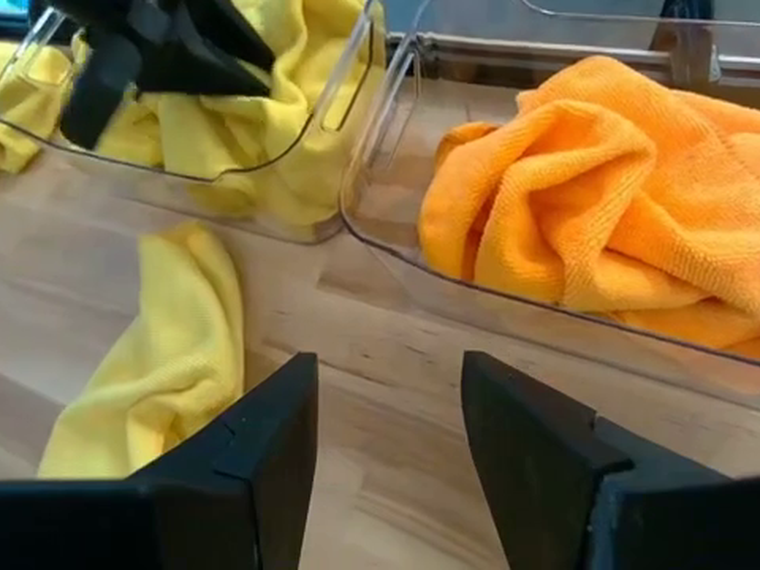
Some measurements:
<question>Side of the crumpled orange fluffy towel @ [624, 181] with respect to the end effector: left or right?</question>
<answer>right</answer>
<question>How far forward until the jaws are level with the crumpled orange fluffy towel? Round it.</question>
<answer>about 13 centimeters</answer>
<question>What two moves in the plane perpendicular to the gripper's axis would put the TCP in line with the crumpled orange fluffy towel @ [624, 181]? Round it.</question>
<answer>right by 11 centimeters / up by 2 centimeters</answer>
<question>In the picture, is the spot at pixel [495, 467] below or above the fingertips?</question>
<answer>below</answer>
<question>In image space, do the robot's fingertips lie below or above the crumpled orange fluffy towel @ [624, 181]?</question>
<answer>below</answer>
